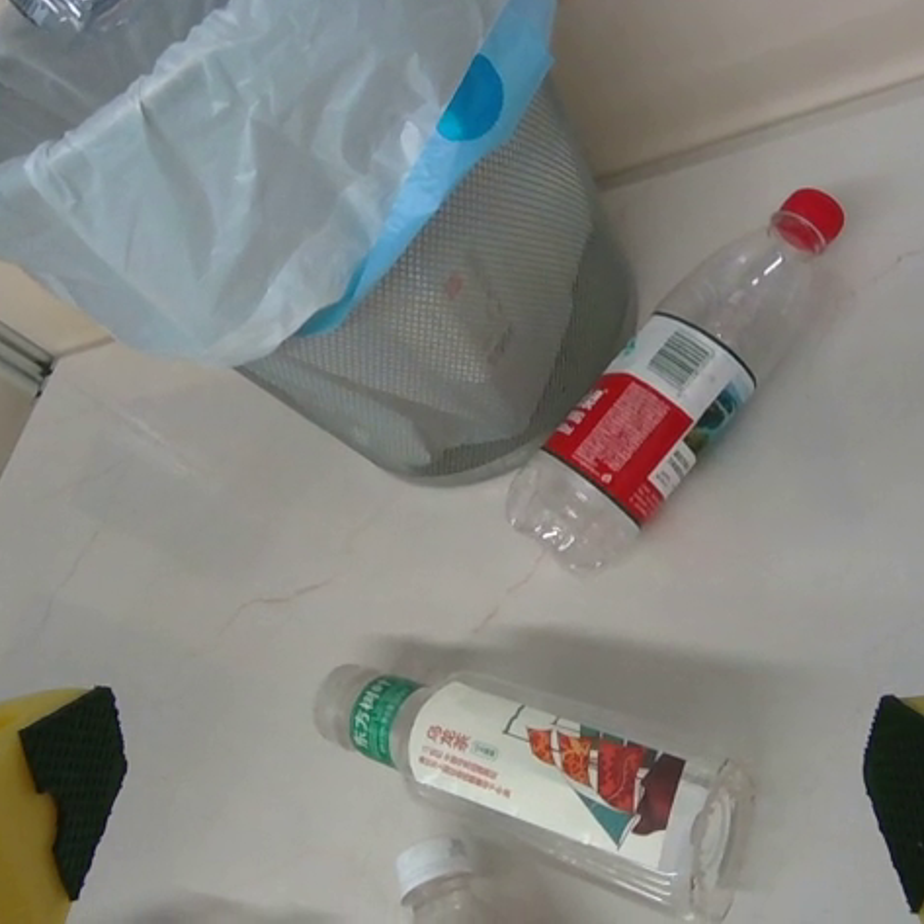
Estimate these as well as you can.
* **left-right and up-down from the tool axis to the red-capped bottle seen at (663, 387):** Right by 80 millimeters, down by 61 millimeters
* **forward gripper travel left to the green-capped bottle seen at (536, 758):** 139 millimeters
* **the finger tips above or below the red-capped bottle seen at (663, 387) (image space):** Below
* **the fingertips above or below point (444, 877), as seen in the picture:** Above
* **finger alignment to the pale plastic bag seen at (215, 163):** Left by 88 millimeters, up by 46 millimeters
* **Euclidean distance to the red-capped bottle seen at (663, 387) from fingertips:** 285 millimeters
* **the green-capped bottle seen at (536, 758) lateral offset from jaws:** Right by 18 millimeters
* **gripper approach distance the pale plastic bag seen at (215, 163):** 189 millimeters
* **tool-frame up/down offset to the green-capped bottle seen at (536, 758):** Down by 161 millimeters
